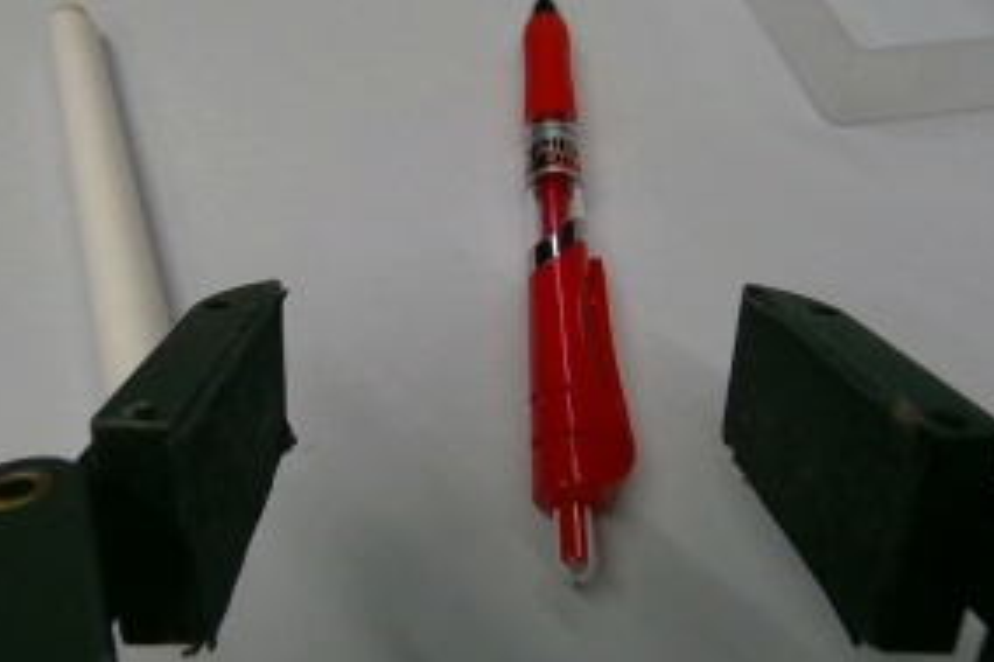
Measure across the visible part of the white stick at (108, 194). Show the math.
Physical size ≈ 1.3 cm
Opposite edges: (75, 200), (137, 189)
Size in pixels = √((137 - 75)² + (200 - 189)²) = 63 px
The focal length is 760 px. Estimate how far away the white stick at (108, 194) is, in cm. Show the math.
Distance from the camera = focal length × physical size / size in pixels = 760 × 1.3 / 63 = 15.7 cm
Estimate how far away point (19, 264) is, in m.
0.160
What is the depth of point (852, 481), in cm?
7.2
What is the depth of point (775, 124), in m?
0.169
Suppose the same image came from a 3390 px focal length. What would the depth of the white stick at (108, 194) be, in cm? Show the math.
Distance from the camera = focal length × physical size / size in pixels = 3390 × 1.3 / 63 = 70.0 cm
